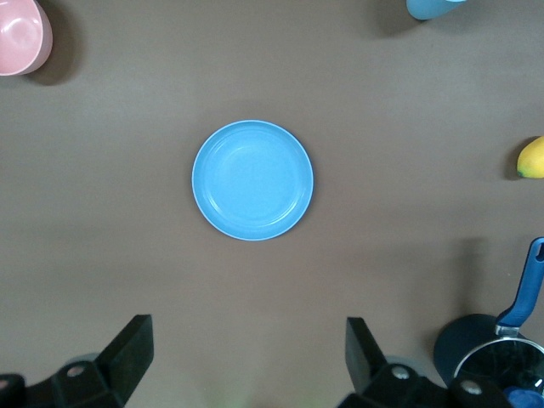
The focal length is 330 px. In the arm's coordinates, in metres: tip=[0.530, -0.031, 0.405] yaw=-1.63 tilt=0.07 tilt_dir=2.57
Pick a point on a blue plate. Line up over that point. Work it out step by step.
Blue plate: at (252, 169)
Going straight down, the gripper lands at: (273, 198)
Error right in the picture ≈ -0.036 m
Error up in the picture ≈ 0.050 m
Picture right, in the arm's axes = (cos(yaw), sin(yaw)) = (cos(-1.63), sin(-1.63)) = (-0.059, -0.998)
Picture up, in the arm's axes = (-sin(yaw), cos(yaw)) = (0.998, -0.059)
Move = error right × picture right + error up × picture up = -0.036 × (-0.059, -0.998) + 0.050 × (0.998, -0.059) = (0.052, 0.033) m
Target = tip + move = (0.530, -0.031) + (0.052, 0.033) = (0.582, 0.002) m
Distance to move = √(0.052² + 0.033²) = 0.062 m
Lined up to begin with (within 0.02 m)? 0.062 ≥ 0.02, so no
